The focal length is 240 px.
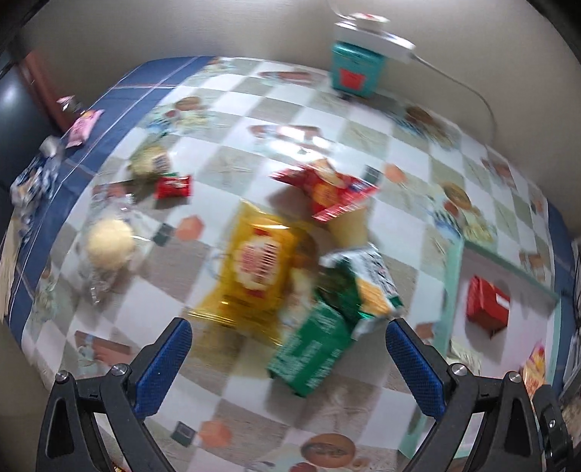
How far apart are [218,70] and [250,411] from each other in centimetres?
53.6

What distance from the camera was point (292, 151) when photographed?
27.1 cm

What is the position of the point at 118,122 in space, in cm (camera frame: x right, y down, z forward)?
(-31.3, -21.8, 30.7)

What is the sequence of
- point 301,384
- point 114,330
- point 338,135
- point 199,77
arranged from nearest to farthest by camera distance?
point 301,384 < point 114,330 < point 338,135 < point 199,77

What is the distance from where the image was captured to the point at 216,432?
0.474 feet

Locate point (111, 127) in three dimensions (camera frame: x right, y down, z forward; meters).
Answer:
(-0.325, -0.207, 0.302)

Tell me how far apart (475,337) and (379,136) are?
287mm

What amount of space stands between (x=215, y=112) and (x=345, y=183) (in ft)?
0.762

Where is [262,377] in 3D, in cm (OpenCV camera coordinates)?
(-2.3, 11.9, 17.1)

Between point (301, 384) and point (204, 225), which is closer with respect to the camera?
point (301, 384)

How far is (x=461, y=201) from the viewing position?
259 mm

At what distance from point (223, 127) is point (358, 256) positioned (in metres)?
0.244

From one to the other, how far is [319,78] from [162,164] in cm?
31.1

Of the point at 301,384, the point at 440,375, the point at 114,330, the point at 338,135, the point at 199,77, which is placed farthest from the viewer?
the point at 199,77

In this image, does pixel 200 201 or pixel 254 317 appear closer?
pixel 254 317

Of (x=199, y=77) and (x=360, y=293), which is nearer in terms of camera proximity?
(x=360, y=293)

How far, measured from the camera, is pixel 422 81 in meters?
0.307

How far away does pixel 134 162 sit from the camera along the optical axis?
23.6 cm

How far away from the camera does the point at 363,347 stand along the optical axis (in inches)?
7.28

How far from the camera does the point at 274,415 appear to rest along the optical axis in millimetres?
157

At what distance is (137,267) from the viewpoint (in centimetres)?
20.5

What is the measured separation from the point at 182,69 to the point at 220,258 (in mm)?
457

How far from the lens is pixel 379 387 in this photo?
16.9cm
